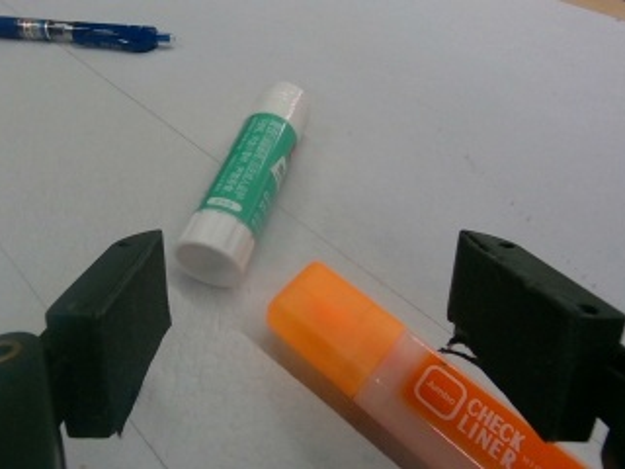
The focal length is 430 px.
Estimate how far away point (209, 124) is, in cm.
21.3
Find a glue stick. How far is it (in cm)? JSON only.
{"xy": [215, 247], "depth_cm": 13.7}
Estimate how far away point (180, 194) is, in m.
0.183
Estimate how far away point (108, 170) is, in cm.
19.1
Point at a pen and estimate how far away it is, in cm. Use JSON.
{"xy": [129, 38], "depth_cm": 25.1}
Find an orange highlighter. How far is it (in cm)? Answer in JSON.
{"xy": [442, 415], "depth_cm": 11.2}
